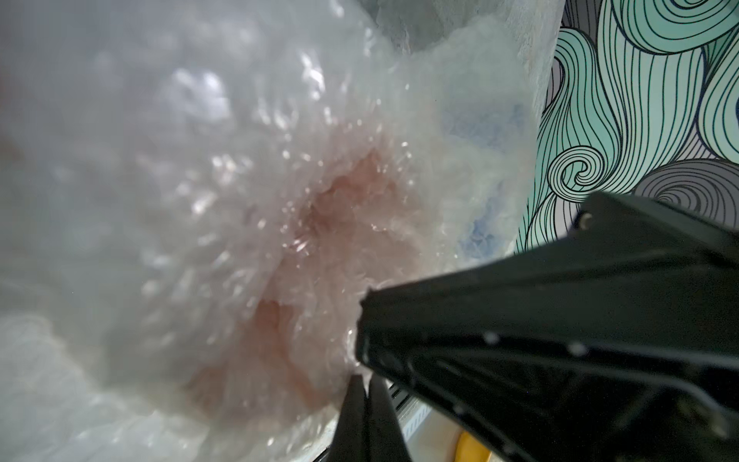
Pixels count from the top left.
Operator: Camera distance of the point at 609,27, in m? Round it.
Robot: about 0.50 m
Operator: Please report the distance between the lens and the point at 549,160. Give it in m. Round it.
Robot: about 0.63 m
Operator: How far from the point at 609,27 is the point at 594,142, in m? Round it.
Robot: about 0.20 m
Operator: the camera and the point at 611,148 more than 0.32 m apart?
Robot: yep
